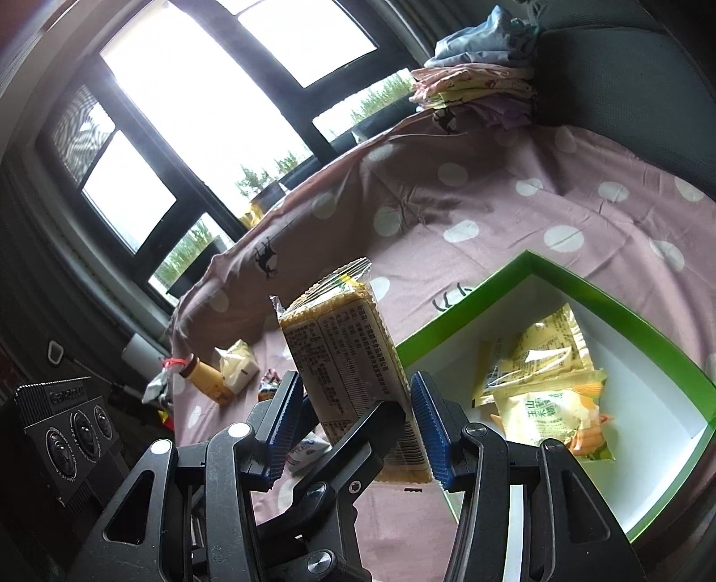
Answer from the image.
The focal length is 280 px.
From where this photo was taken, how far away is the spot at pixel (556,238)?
325 mm.
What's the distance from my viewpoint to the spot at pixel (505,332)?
280 mm.
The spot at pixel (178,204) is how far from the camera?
1095 mm.
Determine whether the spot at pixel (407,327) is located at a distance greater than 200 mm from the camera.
Yes.
